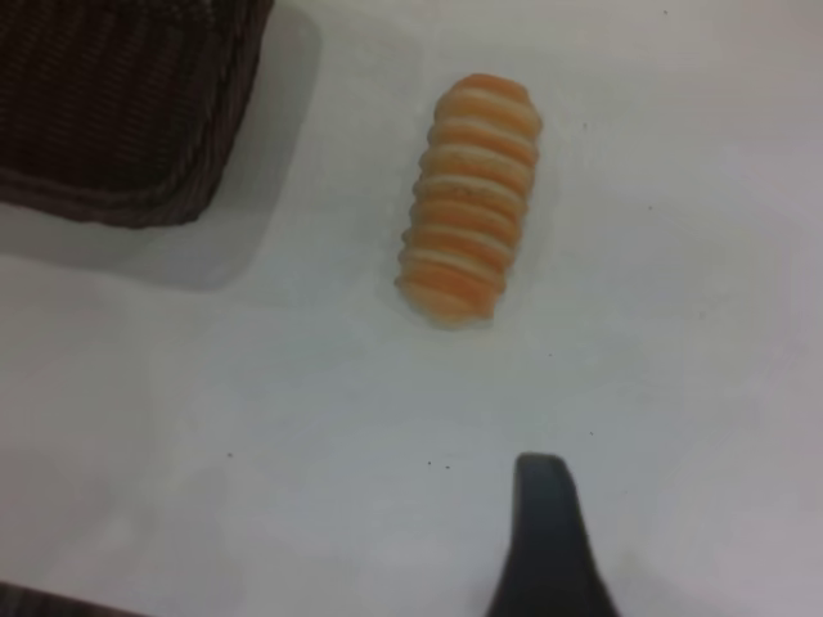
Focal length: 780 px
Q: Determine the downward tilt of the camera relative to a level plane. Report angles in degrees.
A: Around 71°
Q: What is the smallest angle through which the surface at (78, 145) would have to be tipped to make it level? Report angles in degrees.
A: Around 1°
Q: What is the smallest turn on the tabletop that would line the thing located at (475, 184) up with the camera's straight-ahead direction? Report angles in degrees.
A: Around 17°
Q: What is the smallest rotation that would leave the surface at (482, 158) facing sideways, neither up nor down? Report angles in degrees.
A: Around 83°
